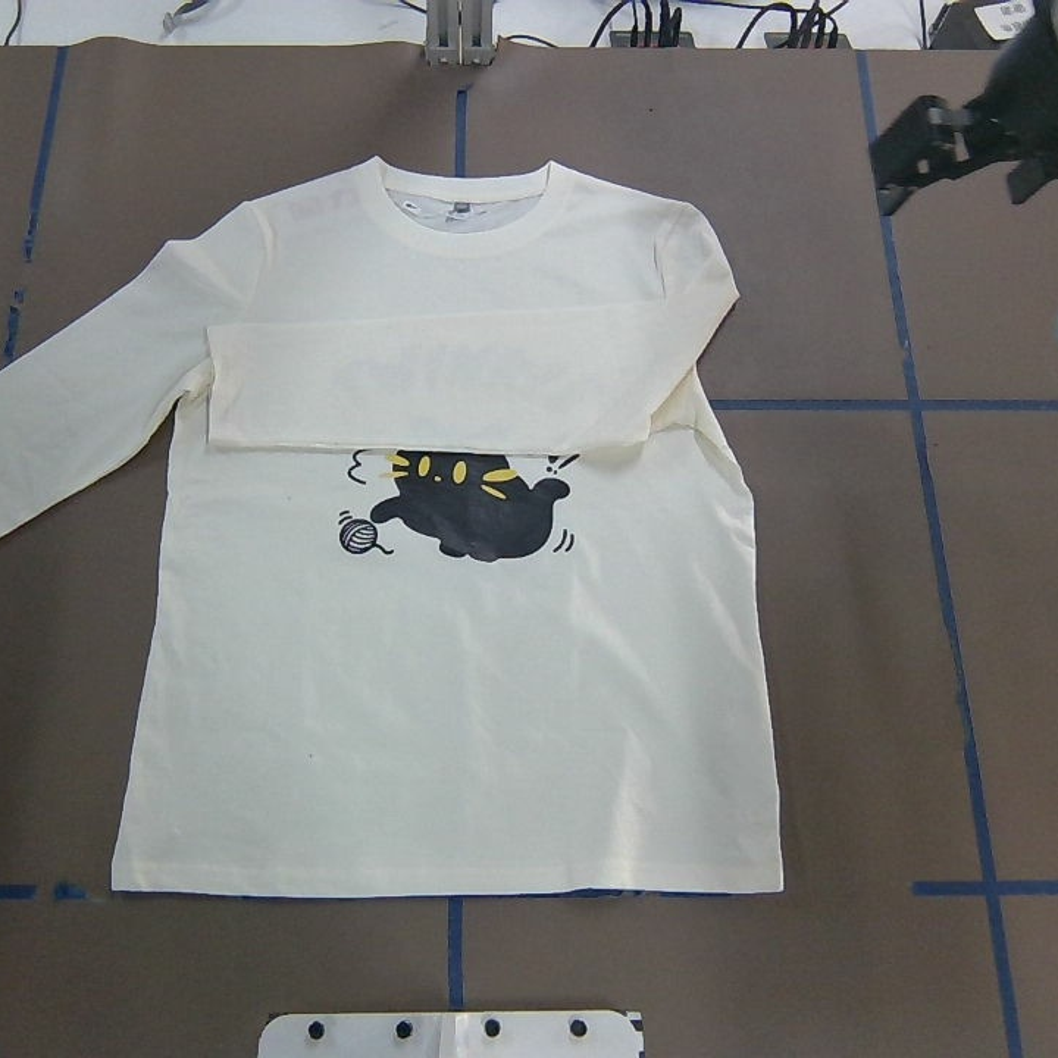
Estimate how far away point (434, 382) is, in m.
0.90
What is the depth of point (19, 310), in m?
0.93
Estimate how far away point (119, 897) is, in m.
0.75
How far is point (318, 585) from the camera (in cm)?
83.9
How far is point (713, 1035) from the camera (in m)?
0.72
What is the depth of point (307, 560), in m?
0.85
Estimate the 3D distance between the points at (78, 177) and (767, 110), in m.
0.67
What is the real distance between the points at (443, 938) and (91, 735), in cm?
30.9
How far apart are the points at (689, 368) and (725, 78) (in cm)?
34.9
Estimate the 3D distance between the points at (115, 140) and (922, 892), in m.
0.96
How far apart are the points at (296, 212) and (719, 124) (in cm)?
42.5
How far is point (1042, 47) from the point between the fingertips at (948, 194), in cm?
16.2
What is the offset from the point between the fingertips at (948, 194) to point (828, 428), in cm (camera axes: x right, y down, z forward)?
-0.9, 13.4, 21.3
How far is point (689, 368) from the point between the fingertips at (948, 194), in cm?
25.7
